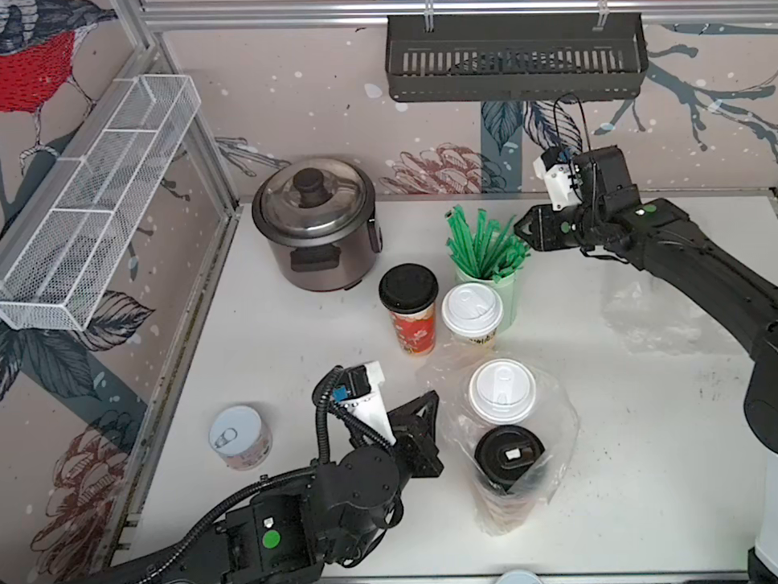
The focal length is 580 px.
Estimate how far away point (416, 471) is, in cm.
64.5
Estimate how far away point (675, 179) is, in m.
1.262
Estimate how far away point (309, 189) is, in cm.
96.0
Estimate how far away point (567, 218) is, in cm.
80.4
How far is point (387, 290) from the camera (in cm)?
86.8
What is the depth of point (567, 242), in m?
0.819
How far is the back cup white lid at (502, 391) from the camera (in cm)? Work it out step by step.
Physical size ≈ 8.3 cm
Edges: (502, 359), (502, 423)
Apparent size = 423 - 359 = 64 px
Distance = focal length · physical size / apparent size = 580 · 8.3 / 64 = 75.2 cm
